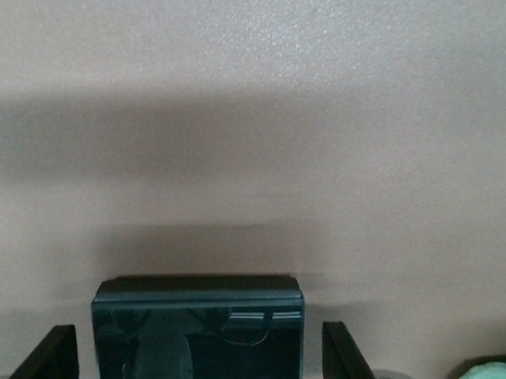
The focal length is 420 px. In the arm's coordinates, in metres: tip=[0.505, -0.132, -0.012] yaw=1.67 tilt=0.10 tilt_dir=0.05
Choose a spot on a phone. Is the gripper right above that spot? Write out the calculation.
Phone: pixel (196, 355)
Spot straight below the gripper: (200, 331)
Offset right in the image ≈ 0.000 m
Offset up in the image ≈ 0.005 m (as if seen from straight overhead; perspective puts the point's pixel below the landing spot)
Image right, in the arm's axes = (cos(yaw), sin(yaw)) = (cos(1.67), sin(1.67)) = (-0.099, 0.995)
Image up, in the arm's axes = (-sin(yaw), cos(yaw)) = (-0.995, -0.099)
Move = offset right × image right + offset up × image up = 0.000 × (-0.099, 0.995) + 0.005 × (-0.995, -0.099) = (-0.005, 0.000) m
New position = tip + move = (0.505, -0.132) + (-0.005, 0.000) = (0.500, -0.132) m
Length of the move = √((-0.005)² + 0.000²) = 0.005 m
Lined up (within 0.02 m)? 0.005 < 0.02, so yes
